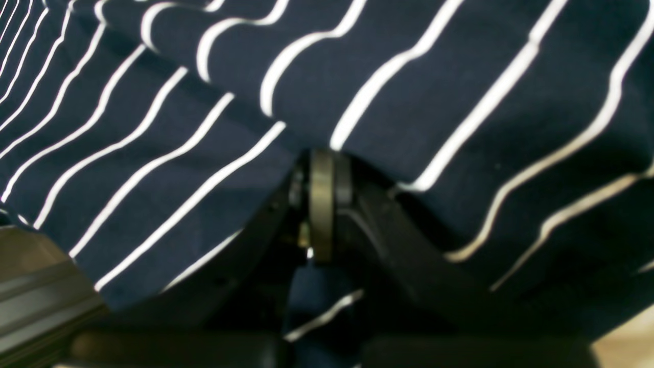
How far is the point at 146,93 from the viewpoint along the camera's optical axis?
162 mm

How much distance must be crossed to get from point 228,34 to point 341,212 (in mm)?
90

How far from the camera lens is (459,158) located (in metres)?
0.086

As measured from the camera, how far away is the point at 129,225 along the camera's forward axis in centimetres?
15.5

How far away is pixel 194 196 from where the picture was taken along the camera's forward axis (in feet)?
0.458

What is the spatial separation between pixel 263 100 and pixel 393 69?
0.053 meters

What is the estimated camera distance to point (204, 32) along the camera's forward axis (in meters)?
0.122

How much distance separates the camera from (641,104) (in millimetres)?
77

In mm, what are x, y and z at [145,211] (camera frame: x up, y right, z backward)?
(-15, -99, -151)

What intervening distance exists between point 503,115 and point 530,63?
0.055 ft

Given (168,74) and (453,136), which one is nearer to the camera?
(453,136)

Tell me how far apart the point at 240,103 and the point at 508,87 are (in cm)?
10.9

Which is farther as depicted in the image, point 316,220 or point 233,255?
point 316,220

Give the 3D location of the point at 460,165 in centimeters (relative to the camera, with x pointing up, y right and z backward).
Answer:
(0.6, 4.1, -8.6)

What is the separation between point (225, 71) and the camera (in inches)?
4.73

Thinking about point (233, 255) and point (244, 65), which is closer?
point (233, 255)

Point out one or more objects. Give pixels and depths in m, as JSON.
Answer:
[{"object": "shirt", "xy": [408, 77], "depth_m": 0.092}]

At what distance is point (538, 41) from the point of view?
3.28 inches
